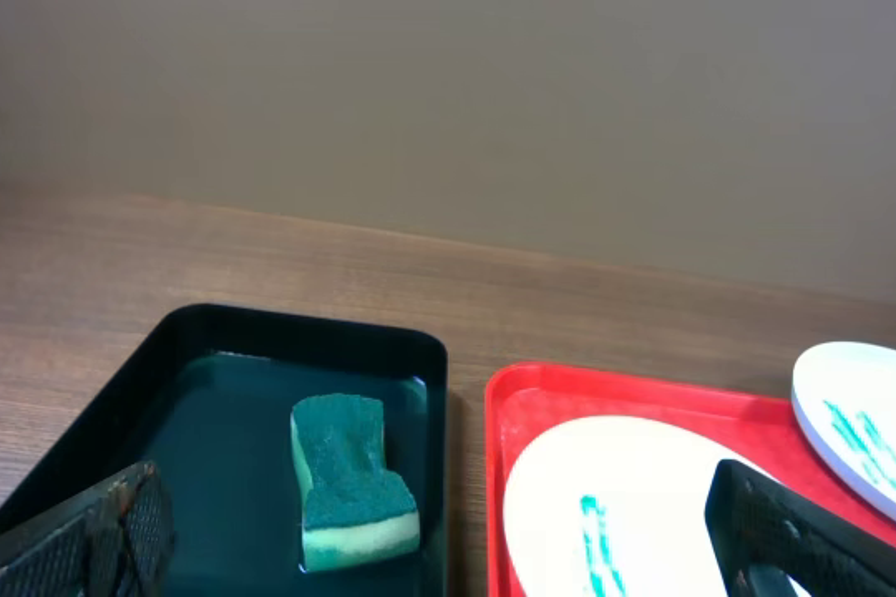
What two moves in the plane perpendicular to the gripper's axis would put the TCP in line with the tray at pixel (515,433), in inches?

1.9 in right; 6.3 in down.

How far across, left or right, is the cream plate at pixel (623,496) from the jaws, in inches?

4.2 in right.

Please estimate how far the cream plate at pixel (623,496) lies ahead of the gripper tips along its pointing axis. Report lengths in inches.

6.4 in.

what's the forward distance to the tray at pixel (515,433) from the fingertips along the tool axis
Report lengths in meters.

0.207 m.

